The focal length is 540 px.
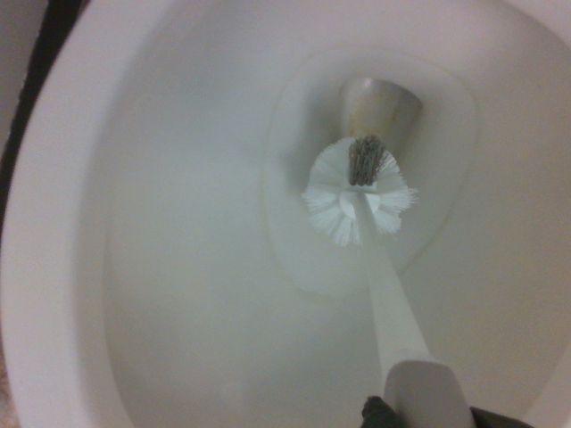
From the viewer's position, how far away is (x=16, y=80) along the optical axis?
1.849ft
